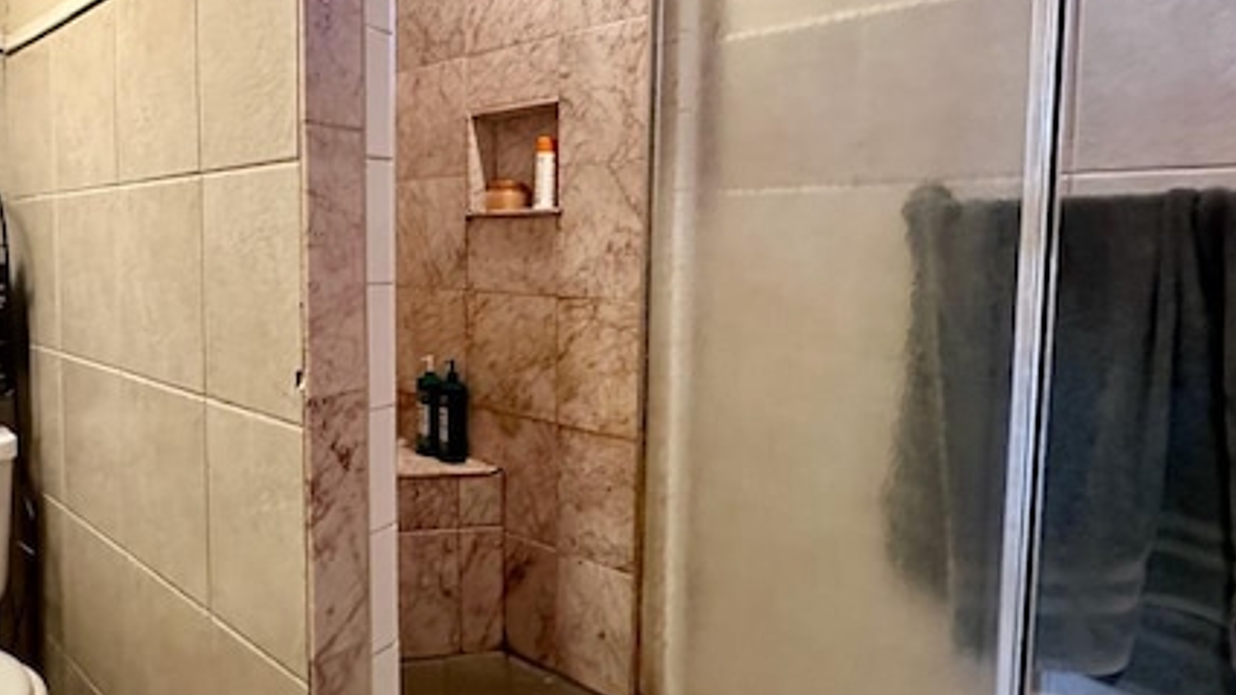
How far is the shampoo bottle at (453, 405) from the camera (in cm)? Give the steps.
Opposite edges: (453, 359), (454, 464)
True span ~ 28.1 cm
Span in pixels = sqrt((454 - 453)**2 + (464 - 359)**2) = 105 px
Focal length ~ 760 px
Depth = focal length * true span / span in pixels = 760 * 28.1 / 105 = 203.4 cm
